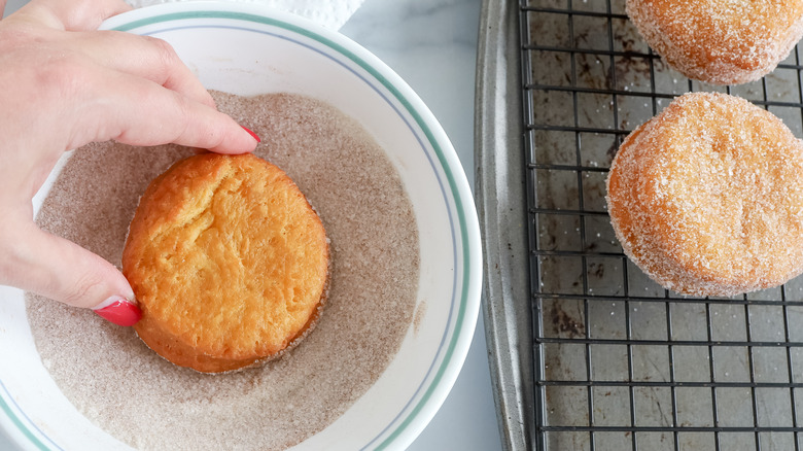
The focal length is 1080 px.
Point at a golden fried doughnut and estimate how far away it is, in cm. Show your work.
Location: (225, 263)
Edges: (221, 370), (228, 155)
Size in pixels = √((228 − 221)² + (370 − 155)²) = 215 px
Physical size ≈ 7.3 cm
Distance = focal length × physical size / size in pixels = 1080 × 7.3 / 215 = 36.7 cm
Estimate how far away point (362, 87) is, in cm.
37.0
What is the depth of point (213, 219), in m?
0.371
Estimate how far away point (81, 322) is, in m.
0.372
